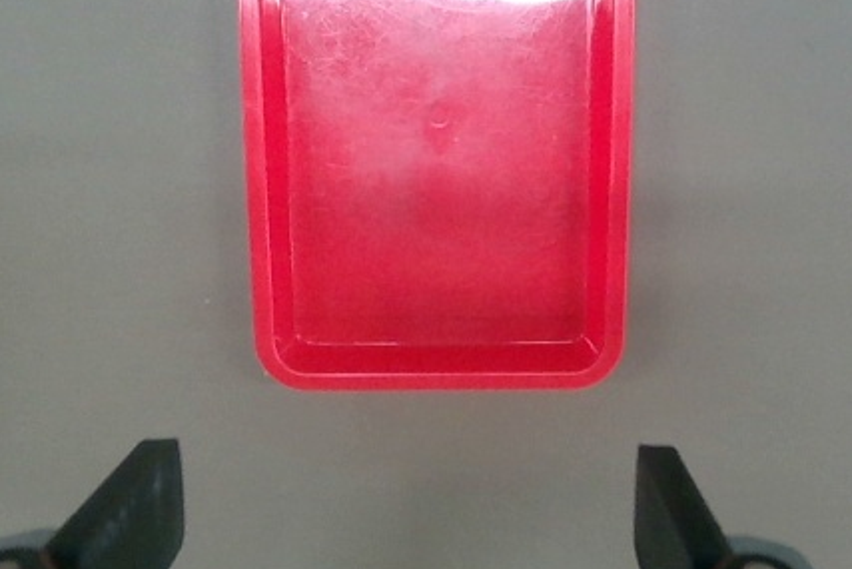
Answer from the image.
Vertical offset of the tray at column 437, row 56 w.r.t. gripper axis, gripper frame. 4.0 inches up
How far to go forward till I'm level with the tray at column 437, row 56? ~15.8 inches
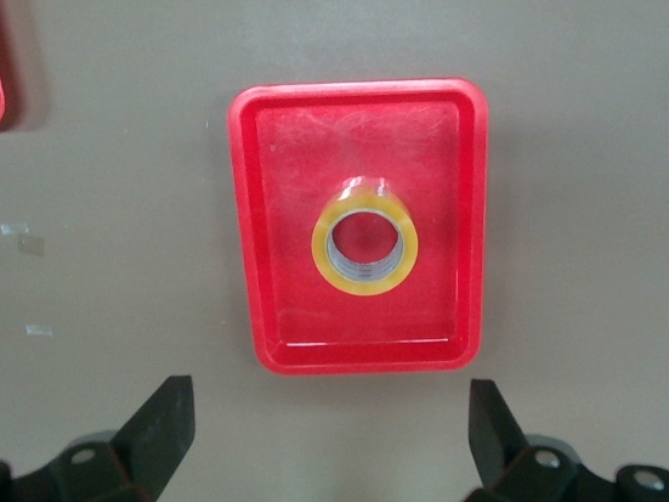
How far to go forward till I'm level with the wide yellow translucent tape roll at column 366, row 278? ~13.7 inches
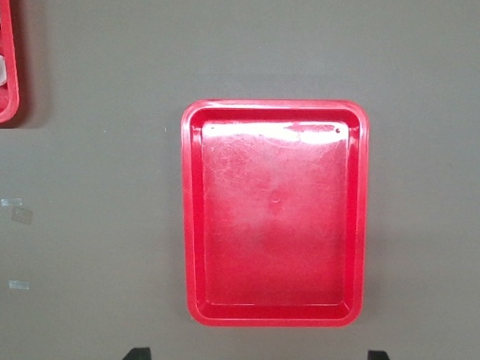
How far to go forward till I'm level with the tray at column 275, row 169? ~15.9 inches
